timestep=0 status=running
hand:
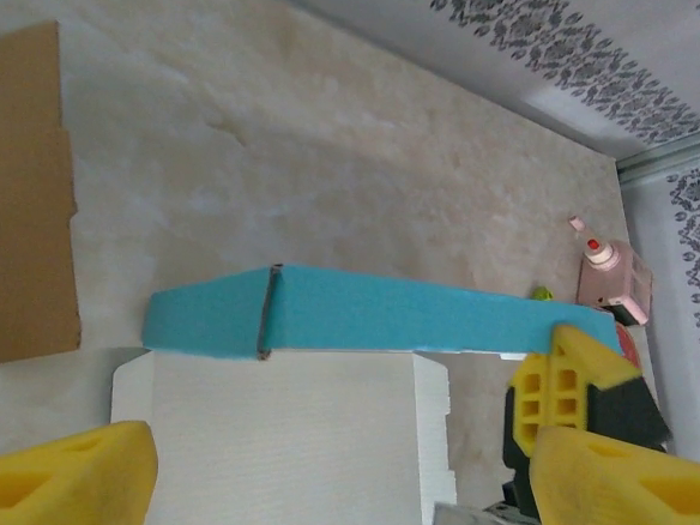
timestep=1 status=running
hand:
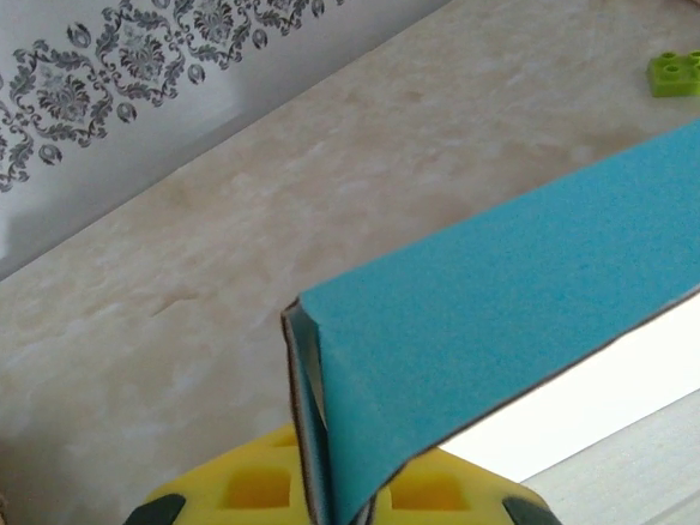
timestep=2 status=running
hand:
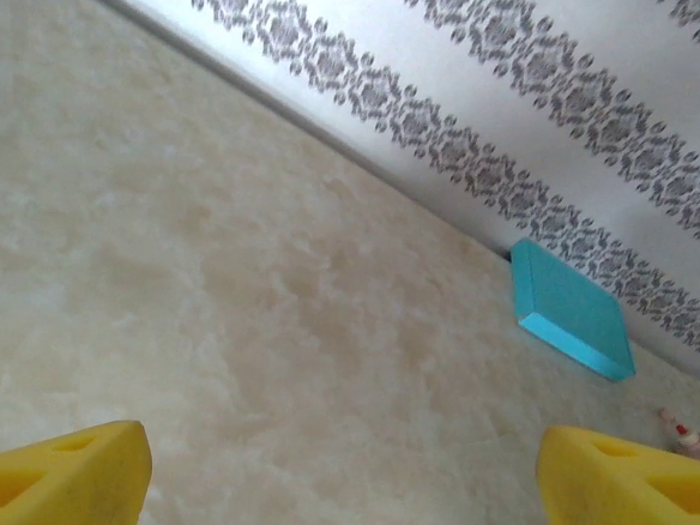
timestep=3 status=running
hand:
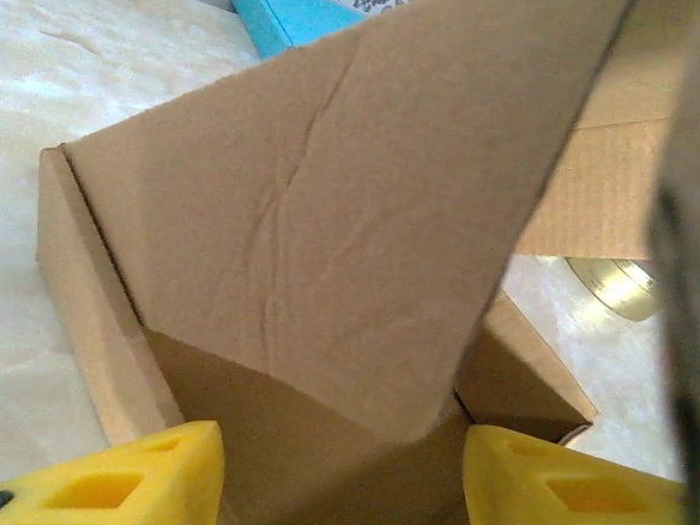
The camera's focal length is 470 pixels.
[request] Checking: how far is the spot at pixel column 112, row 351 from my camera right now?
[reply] 11.3 cm
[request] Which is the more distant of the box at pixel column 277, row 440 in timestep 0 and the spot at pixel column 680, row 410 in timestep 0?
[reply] the spot at pixel column 680, row 410 in timestep 0
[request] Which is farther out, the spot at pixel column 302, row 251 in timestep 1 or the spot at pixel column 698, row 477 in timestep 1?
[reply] the spot at pixel column 302, row 251 in timestep 1
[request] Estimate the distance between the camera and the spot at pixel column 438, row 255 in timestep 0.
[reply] 39.8 cm
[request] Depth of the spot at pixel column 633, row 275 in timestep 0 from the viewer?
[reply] 50.3 cm
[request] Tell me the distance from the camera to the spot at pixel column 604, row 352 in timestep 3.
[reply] 33.4 cm
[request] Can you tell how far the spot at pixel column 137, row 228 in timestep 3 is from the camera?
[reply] 10.5 cm
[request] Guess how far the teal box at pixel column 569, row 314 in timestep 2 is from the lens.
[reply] 62.1 cm
